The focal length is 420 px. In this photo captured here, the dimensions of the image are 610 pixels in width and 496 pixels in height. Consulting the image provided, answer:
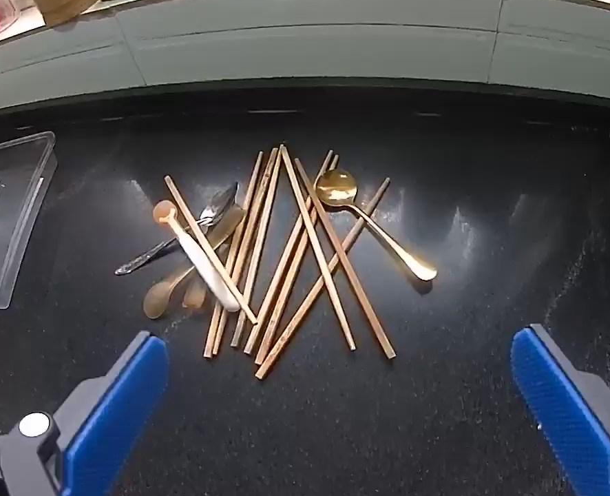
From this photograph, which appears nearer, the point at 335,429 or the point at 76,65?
the point at 335,429

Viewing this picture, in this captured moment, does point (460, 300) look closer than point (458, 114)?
Yes

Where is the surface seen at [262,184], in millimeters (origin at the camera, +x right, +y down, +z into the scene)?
(-46, -67, 452)

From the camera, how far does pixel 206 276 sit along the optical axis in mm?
383

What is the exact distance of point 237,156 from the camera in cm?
48.5

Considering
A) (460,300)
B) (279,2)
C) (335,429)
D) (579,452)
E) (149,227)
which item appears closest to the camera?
(579,452)

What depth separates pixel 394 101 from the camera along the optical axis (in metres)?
0.473

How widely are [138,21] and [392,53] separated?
310 millimetres

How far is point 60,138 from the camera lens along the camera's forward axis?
56.7 centimetres

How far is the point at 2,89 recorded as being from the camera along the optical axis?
1.803 feet

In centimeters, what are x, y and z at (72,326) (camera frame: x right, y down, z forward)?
(-25.1, 8.8, 40.1)

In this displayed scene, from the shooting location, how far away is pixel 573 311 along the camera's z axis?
0.334 m

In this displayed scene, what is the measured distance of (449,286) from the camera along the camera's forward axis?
1.209ft

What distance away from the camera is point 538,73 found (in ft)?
1.333

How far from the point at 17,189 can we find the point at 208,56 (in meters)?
0.352

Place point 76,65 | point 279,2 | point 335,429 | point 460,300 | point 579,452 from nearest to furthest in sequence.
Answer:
point 579,452 < point 335,429 < point 460,300 < point 279,2 < point 76,65

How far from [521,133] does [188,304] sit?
1.370 ft

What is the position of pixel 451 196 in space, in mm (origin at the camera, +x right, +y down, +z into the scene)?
(152, -52, 416)

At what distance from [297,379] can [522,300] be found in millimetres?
215

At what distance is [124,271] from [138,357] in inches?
14.03

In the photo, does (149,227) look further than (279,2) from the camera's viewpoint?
Yes

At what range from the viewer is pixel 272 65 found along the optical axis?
473mm

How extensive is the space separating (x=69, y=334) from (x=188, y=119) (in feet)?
1.024
